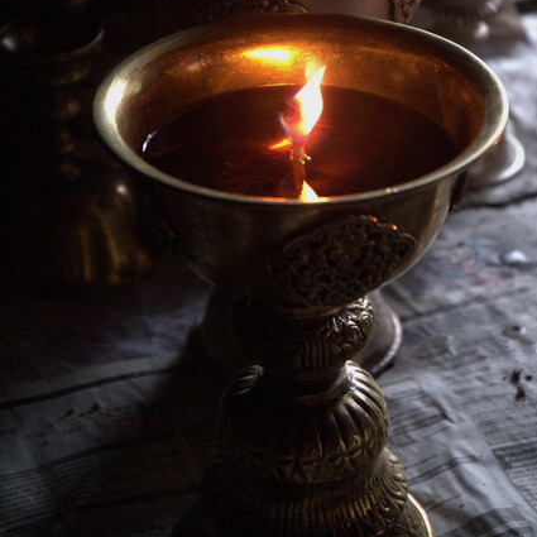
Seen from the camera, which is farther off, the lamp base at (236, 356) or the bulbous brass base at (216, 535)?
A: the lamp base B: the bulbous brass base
A
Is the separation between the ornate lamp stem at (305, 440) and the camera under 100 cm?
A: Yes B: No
A
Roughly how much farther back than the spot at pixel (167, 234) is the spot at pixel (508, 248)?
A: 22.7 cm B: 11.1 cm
A
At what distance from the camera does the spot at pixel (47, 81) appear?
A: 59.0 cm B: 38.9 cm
A
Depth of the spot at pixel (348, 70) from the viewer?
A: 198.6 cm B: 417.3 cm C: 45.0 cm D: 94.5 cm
C
